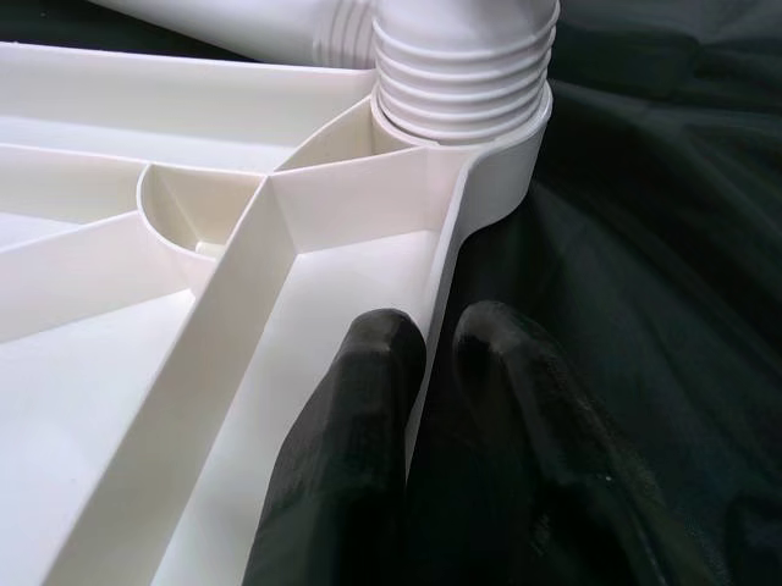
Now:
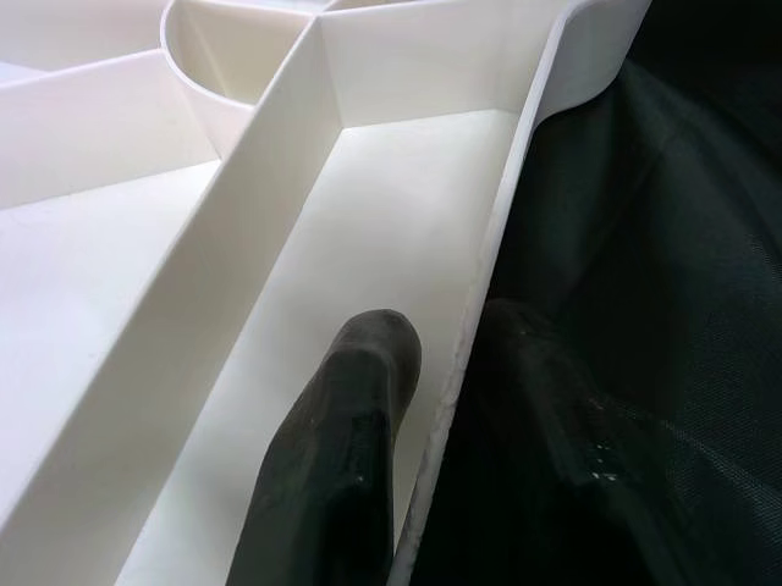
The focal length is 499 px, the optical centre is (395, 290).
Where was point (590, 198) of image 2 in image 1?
[509, 299]
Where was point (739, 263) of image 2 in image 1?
[629, 348]
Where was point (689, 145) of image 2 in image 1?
[586, 250]
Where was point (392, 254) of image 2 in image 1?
hidden
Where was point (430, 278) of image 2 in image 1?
hidden
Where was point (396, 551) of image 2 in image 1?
on the gripper
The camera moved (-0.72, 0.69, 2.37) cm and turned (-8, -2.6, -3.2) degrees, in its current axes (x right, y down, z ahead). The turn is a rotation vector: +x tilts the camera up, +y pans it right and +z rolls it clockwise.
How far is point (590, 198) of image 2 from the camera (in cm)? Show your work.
In image 1: (509, 299)
Lens distortion: small
Without the rotation = (509, 299) rotated by (8, 2.6, 3.2) degrees = (535, 236)
Disparity in x = 535 - 590 = -55 px
Pixels from centre = 535 - 395 = 140 px
Depth = (focal length * move right - pixels from centre * move ahead) / disparity = (499 * (-0.72) - 140 * 2.37) / (-55) = (-359.28 - 331.8) / (-55) = -691.08 / (-55) = 12.6 cm
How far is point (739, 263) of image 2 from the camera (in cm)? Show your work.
In image 1: (629, 348)
Lens distortion: small
Without the rotation = (629, 348) rotated by (8, 2.6, 3.2) degrees = (653, 292)
Disparity in x = 653 - 739 = -86 px
Pixels from centre = 653 - 395 = 258 px
Depth = (focal length * move right - pixels from centre * move ahead) / disparity = (499 * (-0.72) - 258 * 2.37) / (-86) = (-359.28 - 611.46) / (-86) = -970.74 / (-86) = 11.3 cm
